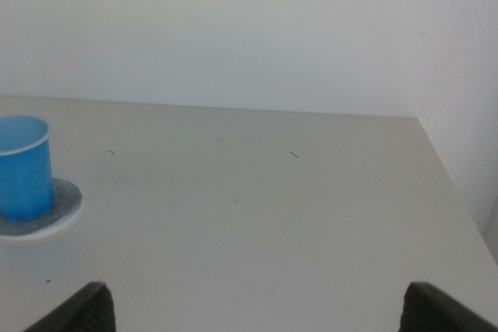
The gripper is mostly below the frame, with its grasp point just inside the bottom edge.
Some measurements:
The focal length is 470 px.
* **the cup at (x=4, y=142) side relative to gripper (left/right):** left
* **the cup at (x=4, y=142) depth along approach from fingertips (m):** 0.296
